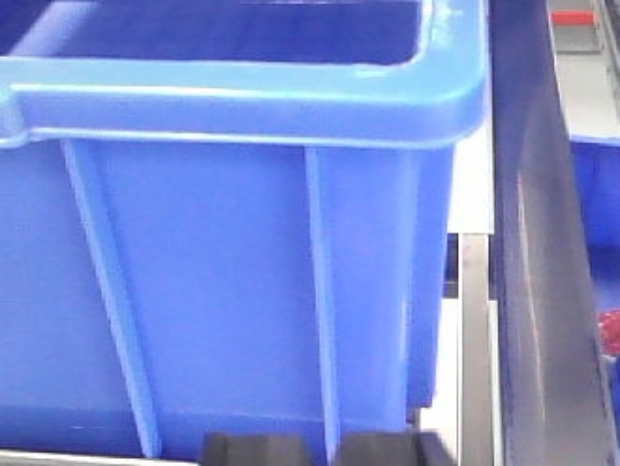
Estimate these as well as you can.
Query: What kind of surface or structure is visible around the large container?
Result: Pale surfaces with metal-looking rails
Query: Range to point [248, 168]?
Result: 25.5 centimeters
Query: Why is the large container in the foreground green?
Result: It isn't green; it's blue.
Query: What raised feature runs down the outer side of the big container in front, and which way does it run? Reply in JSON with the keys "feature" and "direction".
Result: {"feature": "ribs", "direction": "roughly vertical"}
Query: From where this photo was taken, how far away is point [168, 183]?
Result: 26.2 centimeters
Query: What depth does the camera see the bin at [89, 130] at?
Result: 24.5 centimeters
